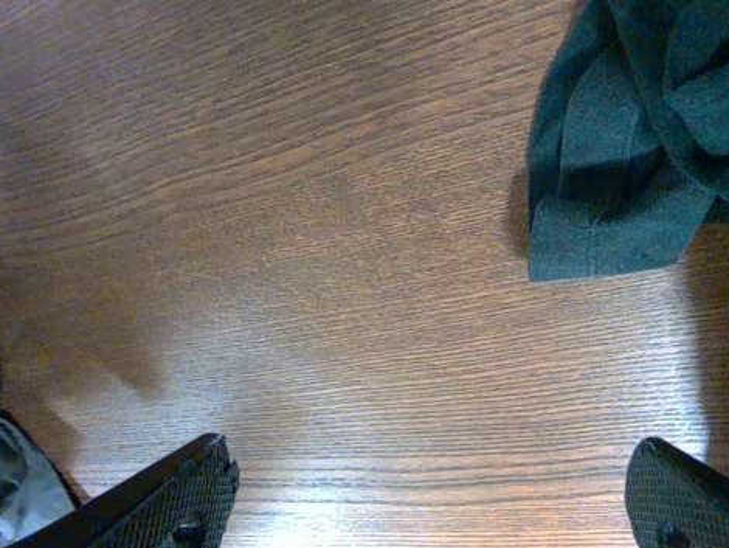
Q1. Right or left: which way to slide the gripper toward the grey cloth at (16, 491)? Tell me briefly.
A1. Left, as far as I can tell.

Q2. In the gripper frame, how far must I translate up or down so I'm aligned with the grey cloth at (16, 491)? Tell me briefly.
A2. Approximately 6.6 in down.

